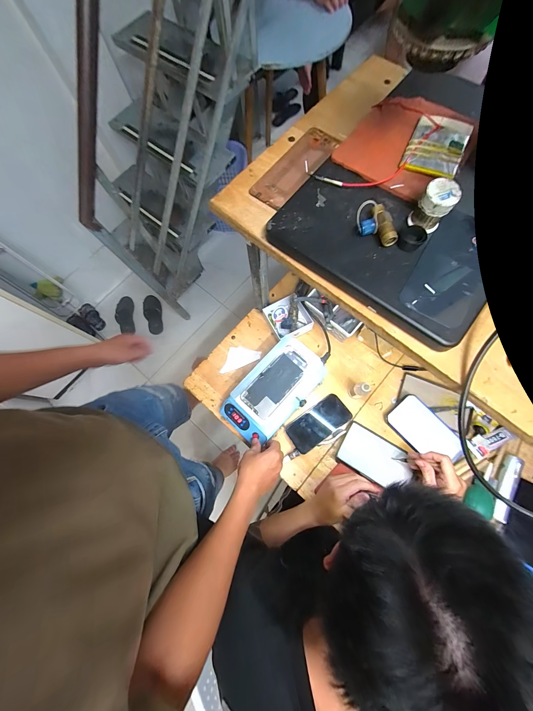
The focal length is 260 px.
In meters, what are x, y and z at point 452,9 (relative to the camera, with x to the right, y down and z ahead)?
(0.135, -0.251, 0.188)

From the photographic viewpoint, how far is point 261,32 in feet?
3.515

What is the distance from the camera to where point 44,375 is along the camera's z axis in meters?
0.448

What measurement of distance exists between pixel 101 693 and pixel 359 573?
221 millimetres

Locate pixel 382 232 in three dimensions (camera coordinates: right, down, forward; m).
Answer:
(0.130, -0.138, 0.290)

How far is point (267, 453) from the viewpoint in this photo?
1.684ft

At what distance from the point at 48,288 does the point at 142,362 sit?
0.679 metres

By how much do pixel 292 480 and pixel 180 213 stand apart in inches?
48.51

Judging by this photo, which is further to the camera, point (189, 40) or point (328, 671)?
point (189, 40)

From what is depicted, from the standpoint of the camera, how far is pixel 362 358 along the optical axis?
0.691 metres

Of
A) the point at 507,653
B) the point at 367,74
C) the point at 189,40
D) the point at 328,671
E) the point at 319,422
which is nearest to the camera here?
the point at 507,653

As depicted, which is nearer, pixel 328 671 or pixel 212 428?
pixel 328 671

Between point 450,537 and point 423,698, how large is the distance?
120 mm

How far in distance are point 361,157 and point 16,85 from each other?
162.3 cm

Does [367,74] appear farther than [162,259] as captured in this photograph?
No

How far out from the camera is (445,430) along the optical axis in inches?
24.36

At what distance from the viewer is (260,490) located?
0.469 metres

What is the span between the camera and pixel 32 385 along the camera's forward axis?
438 millimetres

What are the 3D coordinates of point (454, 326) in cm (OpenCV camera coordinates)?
(19.7, -3.0, 27.2)

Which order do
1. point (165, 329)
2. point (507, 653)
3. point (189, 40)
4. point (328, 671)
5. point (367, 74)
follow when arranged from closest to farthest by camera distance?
point (507, 653) < point (328, 671) < point (367, 74) < point (189, 40) < point (165, 329)

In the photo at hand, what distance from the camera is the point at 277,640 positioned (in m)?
0.360

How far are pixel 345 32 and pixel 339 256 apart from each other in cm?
135.3

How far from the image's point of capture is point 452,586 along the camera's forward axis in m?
0.229
